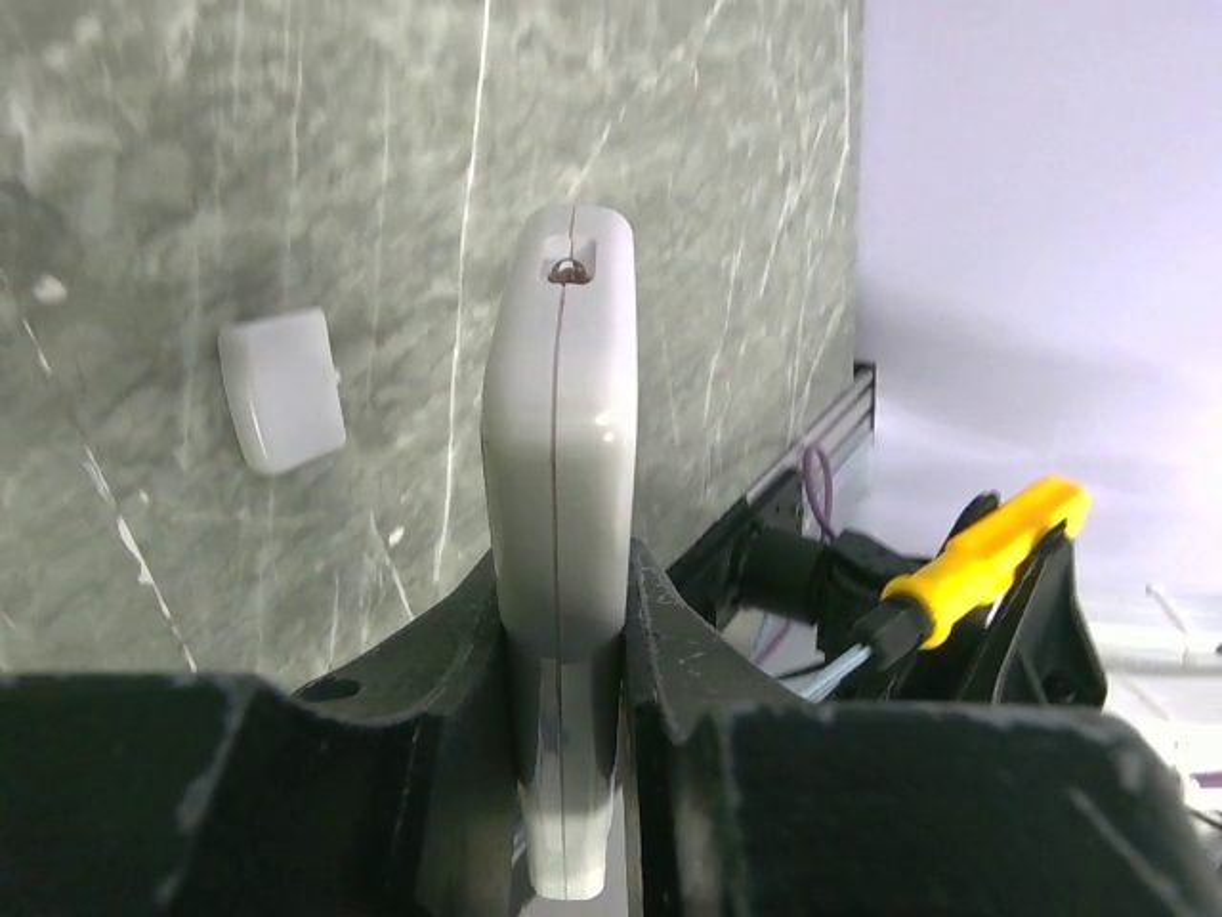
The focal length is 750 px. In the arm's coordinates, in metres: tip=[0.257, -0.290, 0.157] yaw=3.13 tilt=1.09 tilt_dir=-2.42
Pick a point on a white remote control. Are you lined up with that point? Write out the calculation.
White remote control: pixel (558, 430)
Where the gripper would land if lowered vertically: (211, 452)
Error right in the picture: about -0.051 m (as if seen from straight overhead; perspective puts the point's pixel right of the landing spot)
Error up in the picture: about 0.037 m
Picture right, in the arm's axes = (cos(yaw), sin(yaw)) = (cos(3.13), sin(3.13)) = (-1.000, 0.012)
Picture up, in the arm's axes = (-sin(yaw), cos(yaw)) = (-0.012, -1.000)
Move = error right * picture right + error up * picture up = -0.051 * (-1.000, 0.012) + 0.037 * (-0.012, -1.000) = (0.051, -0.038) m
Target = tip + move = (0.257, -0.290) + (0.051, -0.038) = (0.308, -0.328) m
Distance to move = sqrt(0.051^2 + (-0.038)^2) = 0.064 m
Lined up (within 0.02 m)? 0.064 >= 0.02, so no
